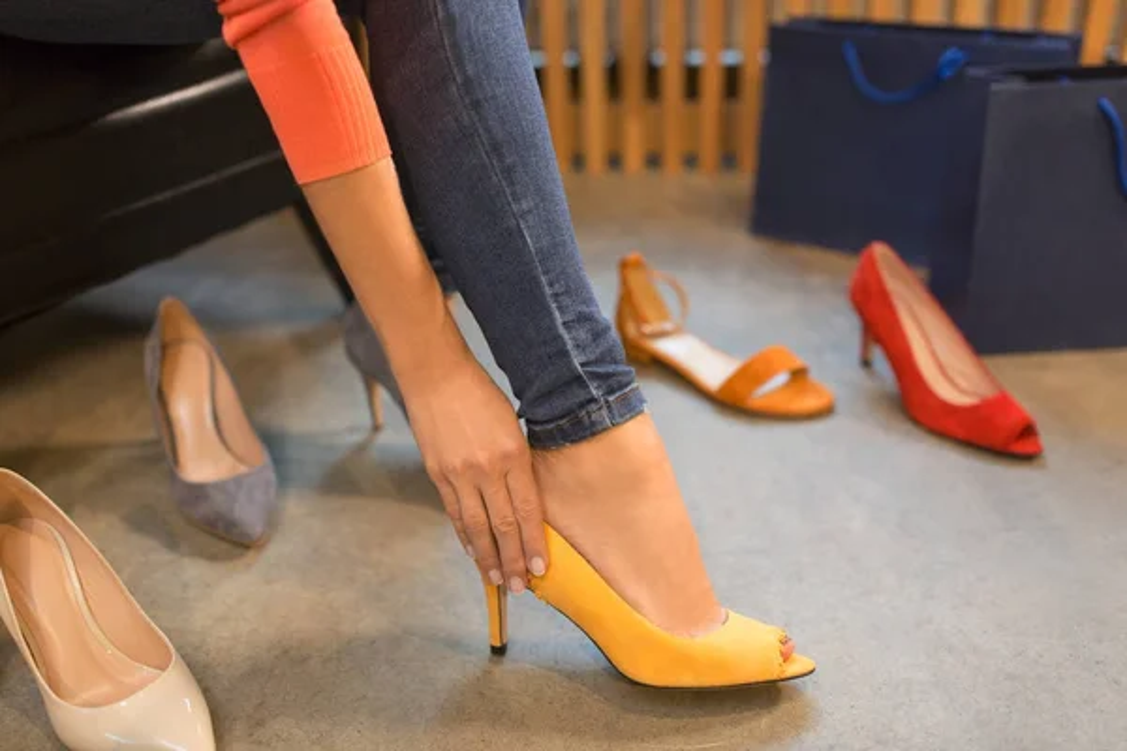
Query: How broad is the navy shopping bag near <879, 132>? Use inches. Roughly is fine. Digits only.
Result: 15
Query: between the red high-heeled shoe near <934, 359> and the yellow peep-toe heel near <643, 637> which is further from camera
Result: red high-heeled shoe
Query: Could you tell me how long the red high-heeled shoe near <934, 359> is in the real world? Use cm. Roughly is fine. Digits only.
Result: 22
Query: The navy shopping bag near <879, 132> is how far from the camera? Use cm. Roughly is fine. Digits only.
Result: 180
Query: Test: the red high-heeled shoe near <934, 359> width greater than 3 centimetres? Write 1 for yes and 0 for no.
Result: 1
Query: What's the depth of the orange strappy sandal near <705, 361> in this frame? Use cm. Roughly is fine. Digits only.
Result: 157
